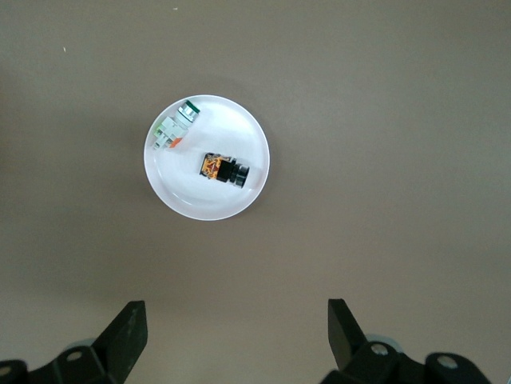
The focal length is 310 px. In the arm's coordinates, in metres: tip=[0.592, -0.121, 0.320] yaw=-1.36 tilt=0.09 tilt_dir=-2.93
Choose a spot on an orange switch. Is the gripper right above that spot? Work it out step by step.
Orange switch: pixel (221, 170)
Spot straight below the gripper: (248, 189)
Offset right in the picture ≈ -0.036 m
Offset up in the picture ≈ 0.032 m
Picture right, in the arm's axes = (cos(yaw), sin(yaw)) = (cos(-1.36), sin(-1.36)) = (0.209, -0.978)
Picture up, in the arm's axes = (-sin(yaw), cos(yaw)) = (0.978, 0.209)
Move = offset right × picture right + offset up × picture up = -0.036 × (0.209, -0.978) + 0.032 × (0.978, 0.209) = (0.024, 0.042) m
New position = tip + move = (0.592, -0.121) + (0.024, 0.042) = (0.616, -0.079) m
Distance to move = √(0.024² + 0.042²) = 0.048 m
Lined up (within 0.02 m)? 0.048 ≥ 0.02, so no
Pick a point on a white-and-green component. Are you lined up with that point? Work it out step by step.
White-and-green component: pixel (171, 127)
Spot straight below the gripper: (248, 189)
Offset right in the picture ≈ -0.102 m
Offset up in the picture ≈ 0.095 m
Picture right, in the arm's axes = (cos(yaw), sin(yaw)) = (cos(-1.36), sin(-1.36)) = (0.209, -0.978)
Picture up, in the arm's axes = (-sin(yaw), cos(yaw)) = (0.978, 0.209)
Move = offset right × picture right + offset up × picture up = -0.102 × (0.209, -0.978) + 0.095 × (0.978, 0.209) = (0.072, 0.120) m
New position = tip + move = (0.592, -0.121) + (0.072, 0.120) = (0.664, -0.001) m
Distance to move = √(0.072² + 0.120²) = 0.140 m
Lined up (within 0.02 m)? 0.140 ≥ 0.02, so no
